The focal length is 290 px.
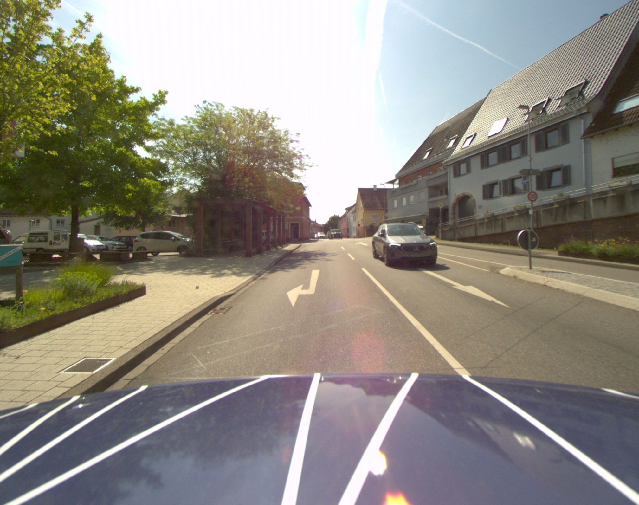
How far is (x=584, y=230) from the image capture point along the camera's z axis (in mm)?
14271

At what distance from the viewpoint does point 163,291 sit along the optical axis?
296 inches

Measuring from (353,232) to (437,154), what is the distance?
36.4 meters

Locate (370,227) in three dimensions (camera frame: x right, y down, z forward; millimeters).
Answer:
(9403, -4779, 52937)

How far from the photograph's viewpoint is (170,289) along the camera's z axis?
25.4 feet

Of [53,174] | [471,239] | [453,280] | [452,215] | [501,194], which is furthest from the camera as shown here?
[452,215]

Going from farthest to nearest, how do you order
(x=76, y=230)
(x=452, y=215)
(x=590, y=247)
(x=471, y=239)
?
(x=76, y=230) > (x=452, y=215) > (x=471, y=239) > (x=590, y=247)

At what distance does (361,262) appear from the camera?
1255cm

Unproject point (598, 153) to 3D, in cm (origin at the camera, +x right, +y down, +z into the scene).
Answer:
(1680, -593, 1700)

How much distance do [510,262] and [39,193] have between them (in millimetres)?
17502

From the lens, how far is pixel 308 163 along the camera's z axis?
2283 centimetres

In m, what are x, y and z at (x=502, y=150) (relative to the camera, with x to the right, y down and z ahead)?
(15.22, -8.44, 23.41)

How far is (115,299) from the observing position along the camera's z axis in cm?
552

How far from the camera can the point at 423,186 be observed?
114 ft

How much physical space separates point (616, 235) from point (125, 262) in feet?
70.0

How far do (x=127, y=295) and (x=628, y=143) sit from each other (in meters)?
24.3

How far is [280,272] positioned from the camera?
36.6 feet

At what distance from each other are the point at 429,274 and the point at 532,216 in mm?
11976

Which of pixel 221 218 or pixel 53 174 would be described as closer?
pixel 53 174

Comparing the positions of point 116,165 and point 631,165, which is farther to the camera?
point 631,165

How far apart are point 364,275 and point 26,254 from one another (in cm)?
2338

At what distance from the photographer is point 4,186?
30.4ft

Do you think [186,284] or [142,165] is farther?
[142,165]
